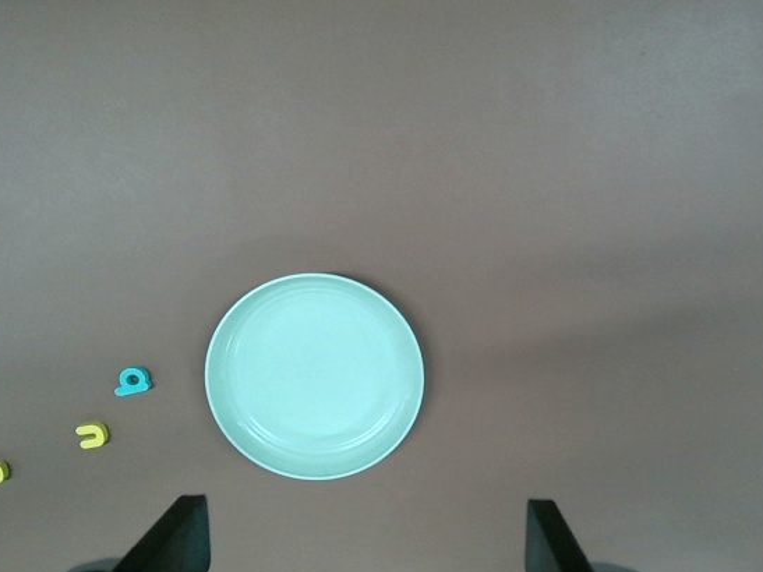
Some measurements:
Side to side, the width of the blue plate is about 19.8 cm.
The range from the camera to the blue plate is 51.2 cm.
